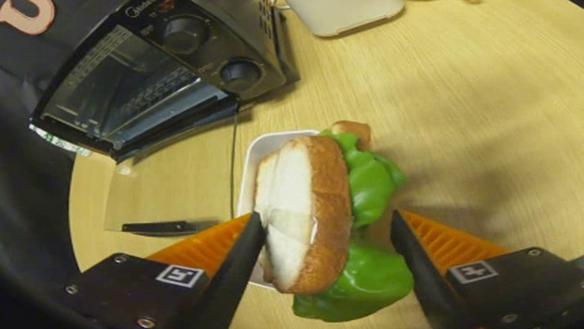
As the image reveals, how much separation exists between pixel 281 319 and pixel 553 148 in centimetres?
29.0

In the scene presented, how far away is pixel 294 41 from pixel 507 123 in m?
0.243

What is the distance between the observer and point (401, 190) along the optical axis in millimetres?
199

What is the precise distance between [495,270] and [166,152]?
39.3 centimetres

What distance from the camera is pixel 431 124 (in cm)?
19.4

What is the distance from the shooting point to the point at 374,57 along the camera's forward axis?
23.1cm

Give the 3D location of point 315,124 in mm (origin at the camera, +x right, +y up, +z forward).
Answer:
(22, 41, 247)

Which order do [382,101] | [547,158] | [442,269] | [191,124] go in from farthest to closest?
[191,124] → [382,101] → [547,158] → [442,269]

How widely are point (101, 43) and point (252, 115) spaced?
0.188 m

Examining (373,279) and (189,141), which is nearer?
(373,279)

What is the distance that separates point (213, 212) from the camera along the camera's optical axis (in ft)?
0.963

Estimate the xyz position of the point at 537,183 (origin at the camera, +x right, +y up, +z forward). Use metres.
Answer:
(0.174, -0.026, 0.141)

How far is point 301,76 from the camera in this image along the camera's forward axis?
10.52 inches

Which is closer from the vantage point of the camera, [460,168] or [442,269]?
[442,269]

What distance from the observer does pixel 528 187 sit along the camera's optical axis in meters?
0.145

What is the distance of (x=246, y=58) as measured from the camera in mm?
219

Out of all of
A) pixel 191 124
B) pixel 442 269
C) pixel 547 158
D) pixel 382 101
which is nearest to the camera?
pixel 442 269

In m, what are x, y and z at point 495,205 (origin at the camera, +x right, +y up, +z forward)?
(0.143, -0.041, 0.158)

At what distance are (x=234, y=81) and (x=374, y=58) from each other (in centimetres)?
13.4

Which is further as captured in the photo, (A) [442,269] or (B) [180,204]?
(B) [180,204]

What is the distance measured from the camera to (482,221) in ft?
0.530

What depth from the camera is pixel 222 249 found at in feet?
0.370

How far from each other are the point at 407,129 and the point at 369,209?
0.381 ft
